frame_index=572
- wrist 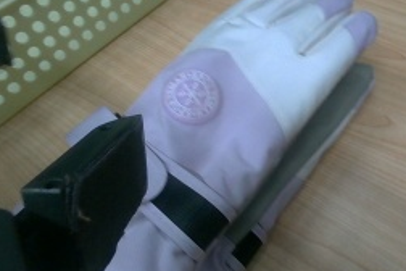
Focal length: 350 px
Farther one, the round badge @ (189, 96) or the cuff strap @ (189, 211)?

the round badge

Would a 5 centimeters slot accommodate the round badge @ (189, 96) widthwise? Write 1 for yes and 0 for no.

1

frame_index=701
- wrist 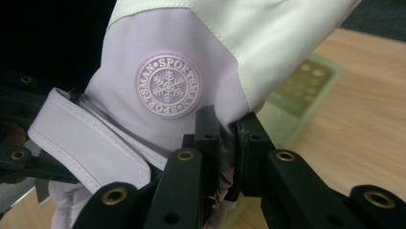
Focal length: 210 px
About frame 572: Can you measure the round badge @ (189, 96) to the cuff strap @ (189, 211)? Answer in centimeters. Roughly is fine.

6 centimeters

